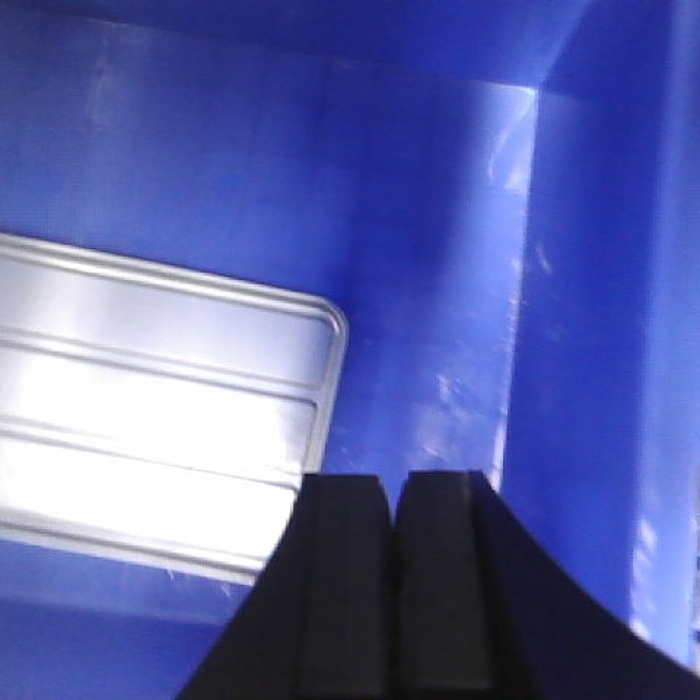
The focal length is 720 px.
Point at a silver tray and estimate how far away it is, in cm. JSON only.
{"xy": [120, 407], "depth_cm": 35.8}
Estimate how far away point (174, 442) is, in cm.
35.5
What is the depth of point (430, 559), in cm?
9.0
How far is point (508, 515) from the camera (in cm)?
9.8
